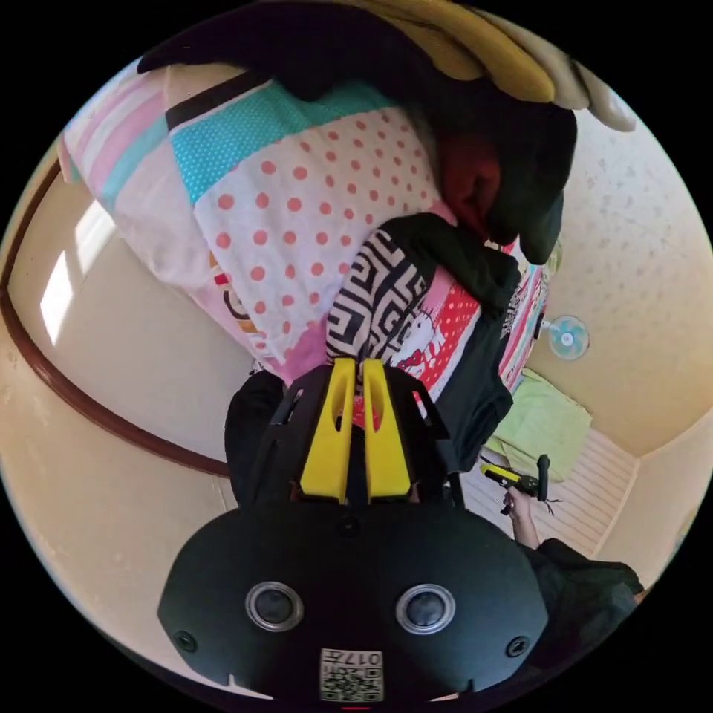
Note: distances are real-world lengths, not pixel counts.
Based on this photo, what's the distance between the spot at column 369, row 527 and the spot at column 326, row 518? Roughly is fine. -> around 12 mm
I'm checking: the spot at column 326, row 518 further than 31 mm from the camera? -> yes
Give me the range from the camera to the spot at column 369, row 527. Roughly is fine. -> around 46 mm
